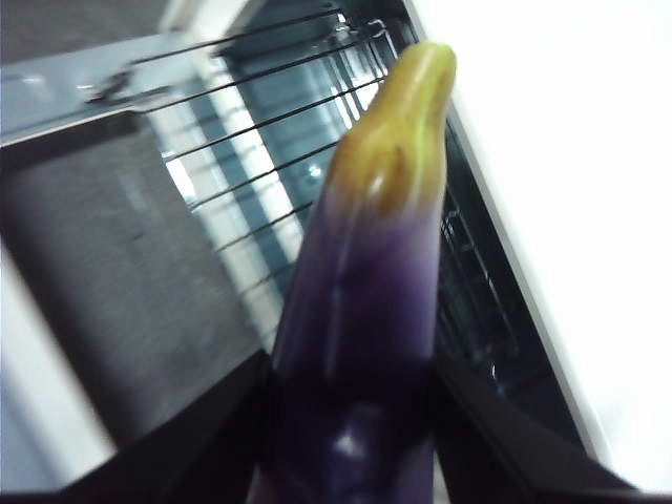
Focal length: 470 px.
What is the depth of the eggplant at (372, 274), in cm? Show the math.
Actual span ~ 2.9 cm
Edge pixels: (295, 270), (437, 278)
Span in pixels = sqrt((437 - 295)**2 + (278 - 270)**2) = 142 px
Distance from the camera = focal length * actual span / span in pixels = 470 * 2.9 / 142 = 9.6 cm
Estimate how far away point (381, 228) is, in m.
0.090
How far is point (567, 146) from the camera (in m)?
0.194
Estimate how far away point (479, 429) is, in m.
0.082
